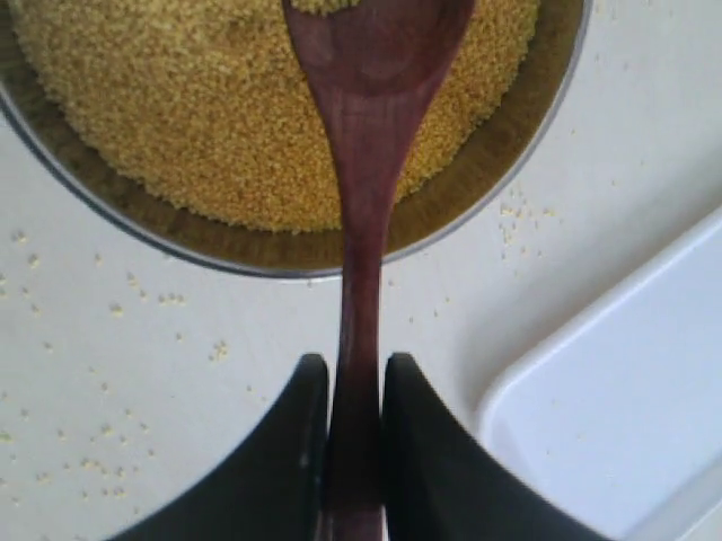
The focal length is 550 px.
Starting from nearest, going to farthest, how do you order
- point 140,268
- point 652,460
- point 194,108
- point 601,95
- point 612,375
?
point 194,108 < point 140,268 < point 601,95 < point 612,375 < point 652,460

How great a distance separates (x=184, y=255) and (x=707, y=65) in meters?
0.262

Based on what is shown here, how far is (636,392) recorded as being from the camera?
1.040 feet

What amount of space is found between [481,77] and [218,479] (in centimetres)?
12.9

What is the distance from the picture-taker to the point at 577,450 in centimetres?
30.9

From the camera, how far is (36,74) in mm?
119

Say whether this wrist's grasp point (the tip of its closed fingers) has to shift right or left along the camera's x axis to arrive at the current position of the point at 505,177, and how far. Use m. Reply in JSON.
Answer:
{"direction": "right", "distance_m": 0.040}

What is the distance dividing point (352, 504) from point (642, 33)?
0.235 metres

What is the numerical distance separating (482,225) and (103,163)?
0.511 ft

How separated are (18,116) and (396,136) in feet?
0.226

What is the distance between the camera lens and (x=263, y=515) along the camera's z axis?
0.063m

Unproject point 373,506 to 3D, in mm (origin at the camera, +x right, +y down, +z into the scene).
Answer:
(3, 44, 96)

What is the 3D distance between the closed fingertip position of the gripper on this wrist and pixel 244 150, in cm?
6.8

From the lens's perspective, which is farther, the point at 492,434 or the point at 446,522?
the point at 492,434

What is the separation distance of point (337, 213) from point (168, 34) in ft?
0.202

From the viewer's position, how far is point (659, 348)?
0.314 meters

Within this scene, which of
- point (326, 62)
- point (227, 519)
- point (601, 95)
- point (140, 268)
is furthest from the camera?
point (601, 95)

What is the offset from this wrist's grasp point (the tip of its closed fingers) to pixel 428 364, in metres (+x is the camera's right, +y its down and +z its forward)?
(0.031, 0.020, 0.127)

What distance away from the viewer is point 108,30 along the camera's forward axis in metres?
0.121

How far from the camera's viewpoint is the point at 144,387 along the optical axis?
0.197m

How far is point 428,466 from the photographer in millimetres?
78

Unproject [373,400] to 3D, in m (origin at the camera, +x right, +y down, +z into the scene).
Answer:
(0.003, 0.027, 0.099)

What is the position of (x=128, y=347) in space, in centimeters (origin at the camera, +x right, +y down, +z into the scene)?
(-7.9, 3.4, 19.0)

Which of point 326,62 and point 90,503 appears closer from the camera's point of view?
point 326,62

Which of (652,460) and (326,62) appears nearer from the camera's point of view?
(326,62)

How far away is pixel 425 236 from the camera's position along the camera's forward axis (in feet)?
0.482

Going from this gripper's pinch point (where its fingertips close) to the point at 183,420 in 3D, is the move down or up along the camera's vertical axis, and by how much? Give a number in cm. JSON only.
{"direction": "down", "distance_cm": 3.2}
